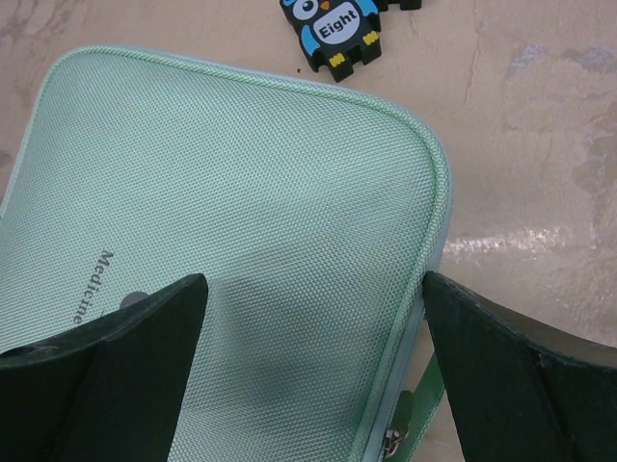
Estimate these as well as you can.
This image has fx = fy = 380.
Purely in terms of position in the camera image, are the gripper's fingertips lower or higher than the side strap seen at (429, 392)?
higher
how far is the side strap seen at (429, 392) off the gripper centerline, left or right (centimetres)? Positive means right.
+6.5
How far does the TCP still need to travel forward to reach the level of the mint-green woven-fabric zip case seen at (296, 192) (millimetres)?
31
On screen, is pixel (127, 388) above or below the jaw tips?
below
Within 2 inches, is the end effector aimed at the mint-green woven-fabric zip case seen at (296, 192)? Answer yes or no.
yes
